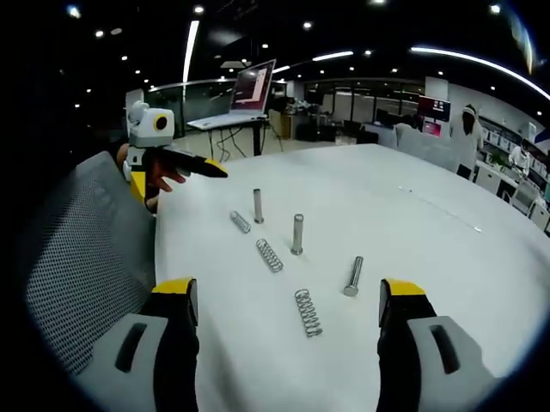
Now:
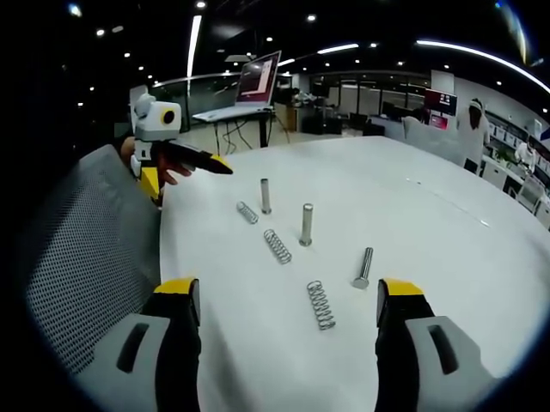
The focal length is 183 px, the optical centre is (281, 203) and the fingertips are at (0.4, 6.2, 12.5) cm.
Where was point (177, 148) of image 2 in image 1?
[171, 154]
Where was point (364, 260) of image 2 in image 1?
[354, 268]
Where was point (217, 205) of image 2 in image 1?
[211, 214]
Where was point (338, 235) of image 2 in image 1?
[328, 244]
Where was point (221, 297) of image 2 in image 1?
[216, 301]
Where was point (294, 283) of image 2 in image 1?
[284, 291]
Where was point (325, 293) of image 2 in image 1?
[312, 301]
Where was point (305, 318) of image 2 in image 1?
[294, 324]
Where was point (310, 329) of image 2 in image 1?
[299, 335]
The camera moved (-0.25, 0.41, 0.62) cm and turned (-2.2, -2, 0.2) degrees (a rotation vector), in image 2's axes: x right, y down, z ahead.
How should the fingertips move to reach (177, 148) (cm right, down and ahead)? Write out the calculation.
In image 1: (171, 154)
Lens distortion: too large to triangulate
Depth by eye: about 25.7 cm
Right of the camera: about -17.2 cm
Down from the camera: about -9.2 cm
Offset = (right, down, depth) - fingertips = (-17.2, -9.2, 25.7) - (0.4, 6.2, 12.5) = (-17.6, -15.4, 13.2) cm
Is that point where the fingertips would close? no
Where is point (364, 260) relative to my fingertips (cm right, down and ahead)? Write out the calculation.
In image 1: (354, 268)
Lens distortion: too large to triangulate
Depth by eye: about 19.5 cm
Right of the camera: about 9.9 cm
Down from the camera: about 6.8 cm
Offset = (right, down, depth) - fingertips = (9.9, 6.8, 19.5) - (0.4, 6.2, 12.5) = (9.5, 0.6, 7.0) cm
Is that point where the fingertips would close? no
